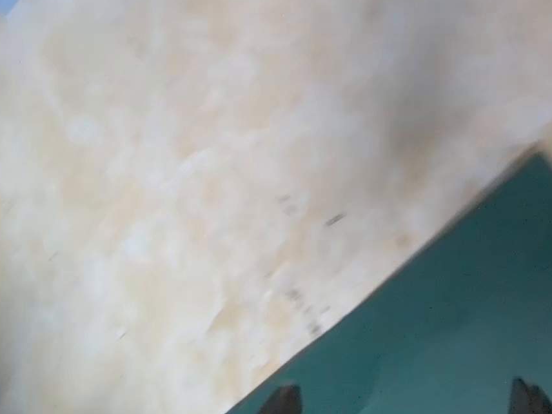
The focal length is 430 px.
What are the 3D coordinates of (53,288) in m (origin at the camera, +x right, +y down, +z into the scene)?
(-0.111, 0.038, 0.272)

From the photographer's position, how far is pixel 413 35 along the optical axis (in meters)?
0.134

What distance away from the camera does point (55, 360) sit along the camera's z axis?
27.7 centimetres

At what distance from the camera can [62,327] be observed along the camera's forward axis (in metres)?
0.270

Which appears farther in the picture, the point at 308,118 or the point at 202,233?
the point at 202,233

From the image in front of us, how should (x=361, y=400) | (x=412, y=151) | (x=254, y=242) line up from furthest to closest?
1. (x=254, y=242)
2. (x=361, y=400)
3. (x=412, y=151)

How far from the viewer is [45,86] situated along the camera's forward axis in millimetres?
258

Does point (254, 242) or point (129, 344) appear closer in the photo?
point (254, 242)

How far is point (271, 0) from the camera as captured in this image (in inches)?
6.58

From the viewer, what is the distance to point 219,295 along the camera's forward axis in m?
0.200

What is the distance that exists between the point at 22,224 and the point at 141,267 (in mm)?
93

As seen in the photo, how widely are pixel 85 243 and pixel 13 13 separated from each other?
123mm

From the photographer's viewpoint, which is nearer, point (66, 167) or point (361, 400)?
point (361, 400)

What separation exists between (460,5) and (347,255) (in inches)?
3.53

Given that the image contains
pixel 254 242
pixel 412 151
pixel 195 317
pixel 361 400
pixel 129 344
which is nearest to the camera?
pixel 412 151

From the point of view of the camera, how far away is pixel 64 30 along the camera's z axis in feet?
0.798

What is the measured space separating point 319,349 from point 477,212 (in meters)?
0.079

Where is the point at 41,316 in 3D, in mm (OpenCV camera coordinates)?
(-119, 53, 280)

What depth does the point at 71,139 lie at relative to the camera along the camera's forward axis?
24.9cm

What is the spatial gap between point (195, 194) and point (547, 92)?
0.146 meters

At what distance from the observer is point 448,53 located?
0.128 m

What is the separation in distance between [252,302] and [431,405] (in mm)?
80

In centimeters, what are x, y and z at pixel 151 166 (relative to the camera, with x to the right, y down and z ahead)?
(-5.3, -1.9, 21.7)
